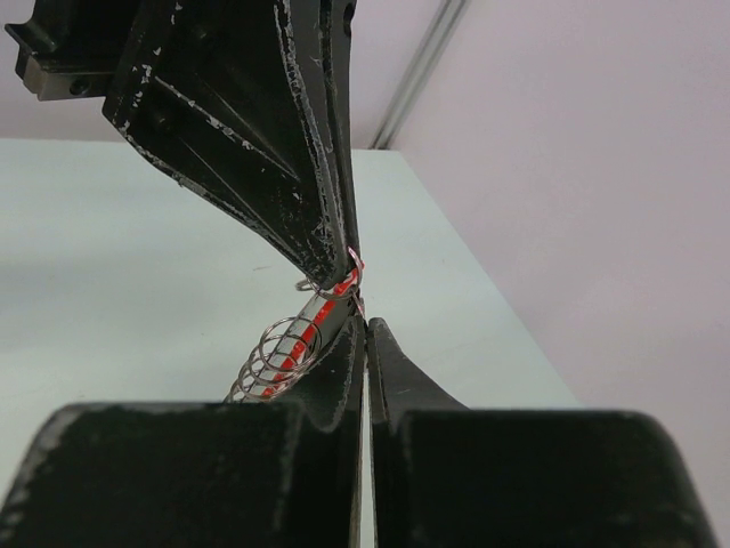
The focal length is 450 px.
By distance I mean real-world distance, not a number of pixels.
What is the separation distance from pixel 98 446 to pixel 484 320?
26.98 inches

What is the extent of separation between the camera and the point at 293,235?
144 mm

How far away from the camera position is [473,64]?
722mm

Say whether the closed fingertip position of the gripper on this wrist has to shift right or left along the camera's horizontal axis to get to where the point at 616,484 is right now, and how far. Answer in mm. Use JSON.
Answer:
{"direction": "right", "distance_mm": 18}

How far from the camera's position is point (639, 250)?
0.565 metres

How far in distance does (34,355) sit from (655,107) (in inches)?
28.17

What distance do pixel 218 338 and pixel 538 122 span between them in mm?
530

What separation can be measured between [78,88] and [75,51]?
0.010 metres

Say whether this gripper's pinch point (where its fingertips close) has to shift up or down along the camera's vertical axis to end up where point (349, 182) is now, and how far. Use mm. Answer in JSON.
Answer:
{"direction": "up", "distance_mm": 47}

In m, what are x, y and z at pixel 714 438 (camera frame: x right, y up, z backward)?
(0.412, -0.194, -0.528)

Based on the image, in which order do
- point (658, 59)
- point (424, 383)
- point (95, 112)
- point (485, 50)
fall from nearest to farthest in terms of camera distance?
point (424, 383)
point (658, 59)
point (95, 112)
point (485, 50)

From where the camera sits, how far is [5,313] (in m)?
0.413

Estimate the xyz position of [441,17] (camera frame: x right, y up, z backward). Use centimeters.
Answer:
(11.9, 43.0, -73.4)

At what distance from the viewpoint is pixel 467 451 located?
0.032m

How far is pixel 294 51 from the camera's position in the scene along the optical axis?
0.370 ft

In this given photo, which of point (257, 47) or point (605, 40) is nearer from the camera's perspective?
point (257, 47)

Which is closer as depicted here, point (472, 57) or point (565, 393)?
point (565, 393)

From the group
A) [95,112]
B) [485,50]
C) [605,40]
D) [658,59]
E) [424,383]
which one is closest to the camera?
[424,383]

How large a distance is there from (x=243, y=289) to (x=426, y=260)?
0.304m

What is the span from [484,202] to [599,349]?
11.37 inches

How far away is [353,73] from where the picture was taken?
0.760 metres

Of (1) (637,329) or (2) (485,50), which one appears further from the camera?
(2) (485,50)

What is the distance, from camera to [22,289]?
433mm

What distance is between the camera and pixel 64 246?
1.570ft

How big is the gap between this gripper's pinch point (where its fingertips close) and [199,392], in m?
0.353

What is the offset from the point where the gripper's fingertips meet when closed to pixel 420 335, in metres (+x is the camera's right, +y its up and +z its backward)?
(0.070, -0.063, -0.466)

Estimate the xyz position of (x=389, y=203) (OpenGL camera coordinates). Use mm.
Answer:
(33, 126, -772)
